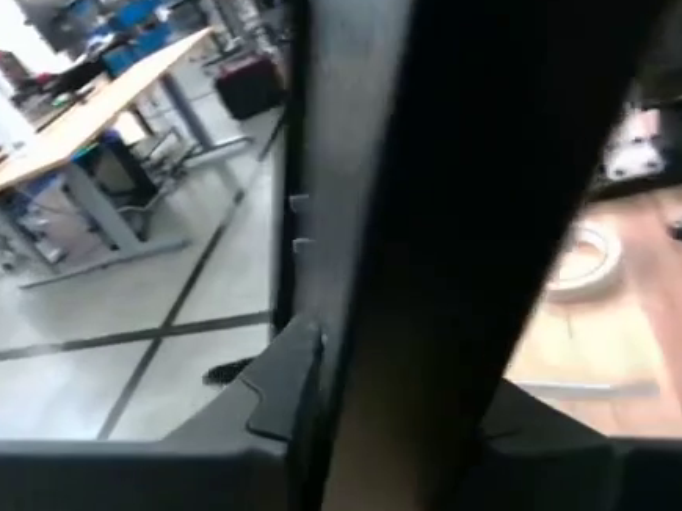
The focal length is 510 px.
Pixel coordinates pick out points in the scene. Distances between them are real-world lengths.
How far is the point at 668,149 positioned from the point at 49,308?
10.899ft

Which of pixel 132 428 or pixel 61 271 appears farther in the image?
pixel 61 271

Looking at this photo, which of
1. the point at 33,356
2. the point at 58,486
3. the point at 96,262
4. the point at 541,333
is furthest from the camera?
the point at 96,262

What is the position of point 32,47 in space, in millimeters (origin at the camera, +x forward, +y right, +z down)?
(3843, -2451, -1648)

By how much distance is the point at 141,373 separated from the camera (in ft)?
7.005

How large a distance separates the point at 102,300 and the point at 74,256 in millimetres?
748

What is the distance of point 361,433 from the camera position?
0.063 m

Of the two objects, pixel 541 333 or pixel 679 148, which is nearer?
pixel 541 333

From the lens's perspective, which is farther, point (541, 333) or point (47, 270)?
point (47, 270)

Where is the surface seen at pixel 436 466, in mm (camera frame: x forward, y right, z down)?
(64, 12, 26)

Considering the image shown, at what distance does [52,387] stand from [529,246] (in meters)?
2.744

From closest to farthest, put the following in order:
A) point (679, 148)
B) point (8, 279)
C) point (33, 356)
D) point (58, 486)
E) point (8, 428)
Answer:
point (58, 486), point (679, 148), point (8, 428), point (33, 356), point (8, 279)

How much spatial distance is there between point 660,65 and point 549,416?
53.5cm

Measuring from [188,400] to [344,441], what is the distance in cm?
195.5

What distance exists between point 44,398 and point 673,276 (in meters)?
2.539

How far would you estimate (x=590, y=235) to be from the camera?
1.762 feet

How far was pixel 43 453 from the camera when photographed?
0.034m

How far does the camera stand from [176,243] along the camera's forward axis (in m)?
3.003

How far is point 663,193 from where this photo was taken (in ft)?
1.816

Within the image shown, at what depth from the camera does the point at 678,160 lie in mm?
548

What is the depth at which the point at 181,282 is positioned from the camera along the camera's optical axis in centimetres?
261.5

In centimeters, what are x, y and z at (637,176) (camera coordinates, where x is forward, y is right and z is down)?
(56.2, 31.9, -8.6)

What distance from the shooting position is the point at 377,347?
5.6cm
